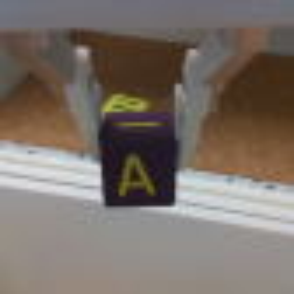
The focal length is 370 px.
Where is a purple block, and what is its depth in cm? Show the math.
Pixel: (141, 159)
Edges: (138, 113), (138, 204)
Apparent span = 204 - 113 = 91 px
True span ~ 5.3 cm
Distance = focal length * true span / apparent span = 370 * 5.3 / 91 = 21.5 cm
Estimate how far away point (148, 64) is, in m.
0.485
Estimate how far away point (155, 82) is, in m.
0.447
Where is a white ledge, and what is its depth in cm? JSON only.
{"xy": [229, 194], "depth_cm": 30.7}
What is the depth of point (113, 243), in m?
0.315
